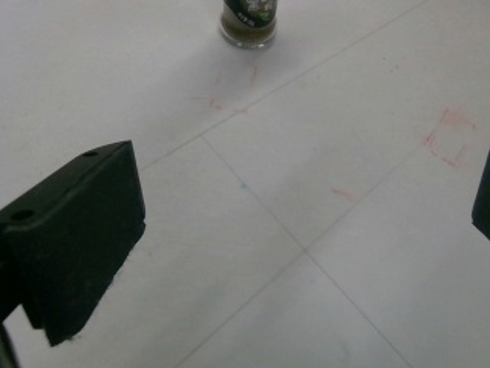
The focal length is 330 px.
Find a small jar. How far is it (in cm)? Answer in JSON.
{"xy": [248, 19], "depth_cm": 22.3}
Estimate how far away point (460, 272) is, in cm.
18.4
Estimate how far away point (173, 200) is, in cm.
17.8
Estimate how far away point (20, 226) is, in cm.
5.4
